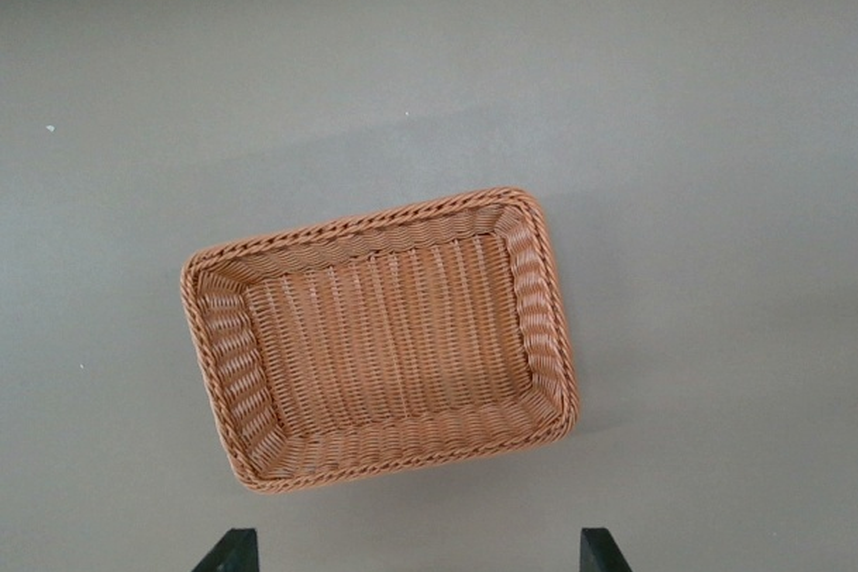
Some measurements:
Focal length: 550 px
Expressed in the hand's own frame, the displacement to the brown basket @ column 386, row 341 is 6 centimetres left, 2 centimetres up and 40 centimetres forward.
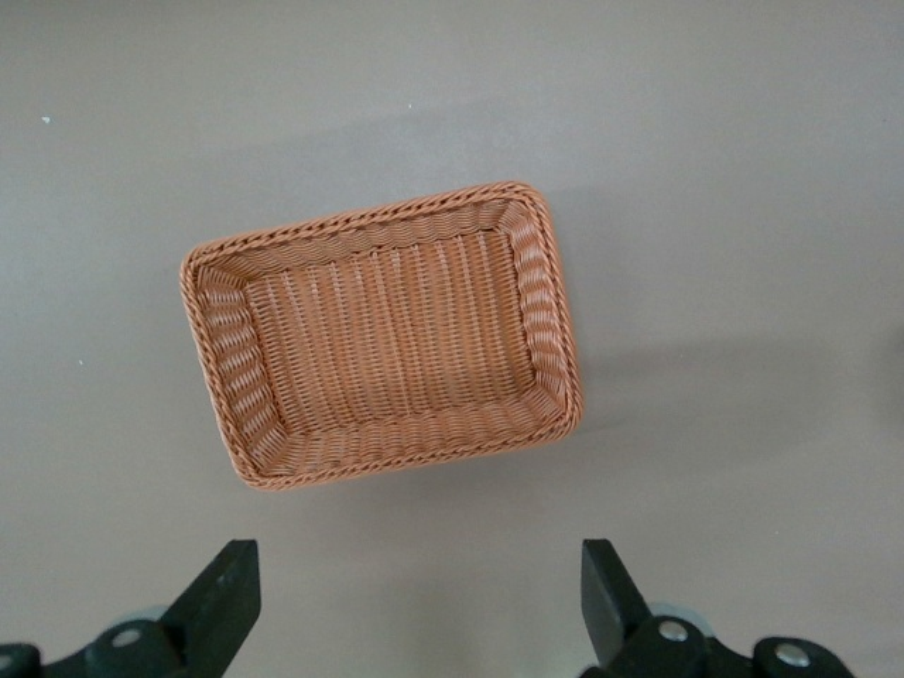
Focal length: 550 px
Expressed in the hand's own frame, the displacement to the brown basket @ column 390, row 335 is 6 centimetres left, 4 centimetres up and 40 centimetres forward.
